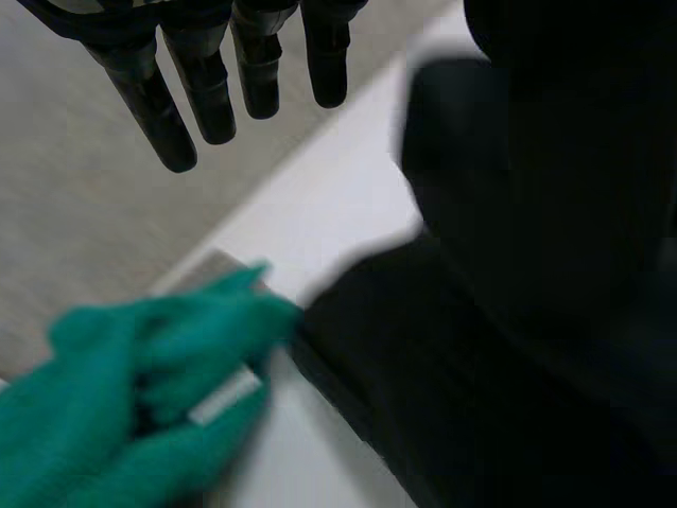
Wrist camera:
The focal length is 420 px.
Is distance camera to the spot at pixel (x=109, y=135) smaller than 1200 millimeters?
yep
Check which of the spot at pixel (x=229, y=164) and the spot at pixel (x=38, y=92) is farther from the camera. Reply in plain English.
It's the spot at pixel (x=229, y=164).
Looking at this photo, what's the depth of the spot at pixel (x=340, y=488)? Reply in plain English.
That's 200 millimeters.
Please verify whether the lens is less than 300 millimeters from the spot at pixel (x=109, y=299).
nope
